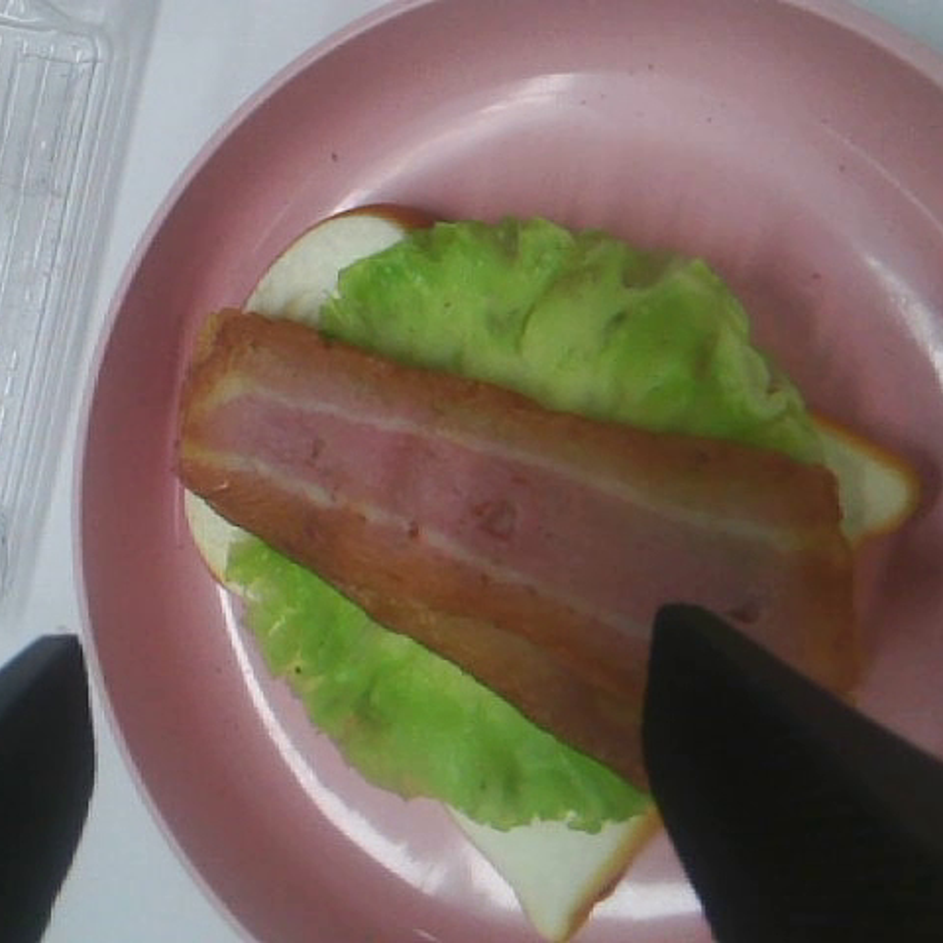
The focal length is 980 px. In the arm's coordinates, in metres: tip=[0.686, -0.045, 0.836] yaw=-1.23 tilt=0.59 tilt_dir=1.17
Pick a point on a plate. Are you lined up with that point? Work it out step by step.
Plate: pixel (784, 142)
Where the gripper would land: (497, 616)
Offset right in the picture: about 0.047 m
Offset up in the picture: about 0.084 m
Picture right, in the arm's axes = (cos(yaw), sin(yaw)) = (cos(-1.23), sin(-1.23)) = (0.334, -0.942)
Picture up, in the arm's axes = (-sin(yaw), cos(yaw)) = (0.942, 0.334)
Move = offset right * picture right + offset up * picture up = 0.047 * (0.334, -0.942) + 0.084 * (0.942, 0.334) = (0.095, -0.016) m
New position = tip + move = (0.686, -0.045) + (0.095, -0.016) = (0.781, -0.061) m
Distance to move = sqrt(0.095^2 + (-0.016)^2) = 0.096 m
Lined up (within 0.02 m)? 0.096 >= 0.02, so no
